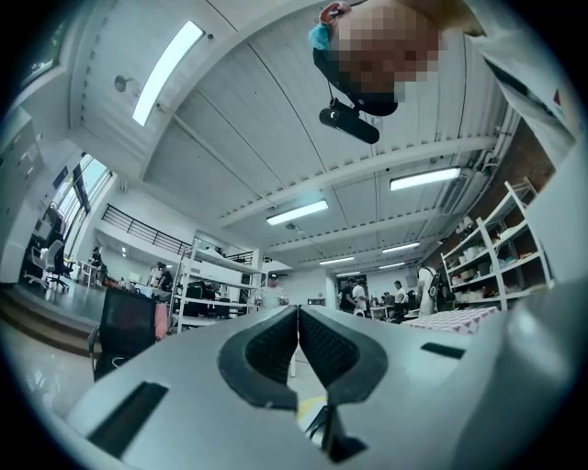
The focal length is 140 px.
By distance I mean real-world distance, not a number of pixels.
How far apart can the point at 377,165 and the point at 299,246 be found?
9.813 feet

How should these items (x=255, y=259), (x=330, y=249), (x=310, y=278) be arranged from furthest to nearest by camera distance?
(x=310, y=278) > (x=330, y=249) > (x=255, y=259)

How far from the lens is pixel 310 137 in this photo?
1.535 meters

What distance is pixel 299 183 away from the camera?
2.217 m

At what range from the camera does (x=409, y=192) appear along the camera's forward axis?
2.273 m

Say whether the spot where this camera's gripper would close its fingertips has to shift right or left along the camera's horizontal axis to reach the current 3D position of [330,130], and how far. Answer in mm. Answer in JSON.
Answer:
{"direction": "right", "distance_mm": 414}

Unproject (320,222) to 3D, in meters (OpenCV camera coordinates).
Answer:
(0.585, -0.343, 3.328)

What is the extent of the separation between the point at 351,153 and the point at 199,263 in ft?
26.677

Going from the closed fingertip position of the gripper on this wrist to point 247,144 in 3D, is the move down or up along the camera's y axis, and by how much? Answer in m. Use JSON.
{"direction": "up", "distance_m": 1.285}

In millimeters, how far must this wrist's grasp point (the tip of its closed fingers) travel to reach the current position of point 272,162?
2126

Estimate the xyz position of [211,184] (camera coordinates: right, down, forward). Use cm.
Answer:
(-150.5, -94.3, 216.8)

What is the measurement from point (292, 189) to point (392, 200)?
2.118m

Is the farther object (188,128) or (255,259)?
(255,259)

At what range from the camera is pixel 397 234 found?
3.800 metres

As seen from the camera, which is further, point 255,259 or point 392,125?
point 255,259

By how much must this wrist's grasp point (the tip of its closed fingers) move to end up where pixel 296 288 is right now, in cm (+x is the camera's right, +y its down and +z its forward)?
(0.1, 243.5, 626.6)

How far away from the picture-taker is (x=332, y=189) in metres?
2.366

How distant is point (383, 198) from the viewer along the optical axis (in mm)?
2511

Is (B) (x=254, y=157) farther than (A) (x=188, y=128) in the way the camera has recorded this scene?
Yes

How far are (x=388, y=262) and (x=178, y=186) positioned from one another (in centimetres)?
745.2

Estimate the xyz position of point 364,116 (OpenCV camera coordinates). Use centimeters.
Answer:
(80.4, -142.9, 123.0)

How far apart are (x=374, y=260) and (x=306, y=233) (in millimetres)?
3786

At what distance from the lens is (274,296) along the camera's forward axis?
2.468 meters

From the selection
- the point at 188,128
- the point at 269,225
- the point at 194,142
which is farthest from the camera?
the point at 269,225

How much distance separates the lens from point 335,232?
3.715 m

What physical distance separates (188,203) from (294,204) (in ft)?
7.476

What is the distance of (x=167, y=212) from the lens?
5373mm
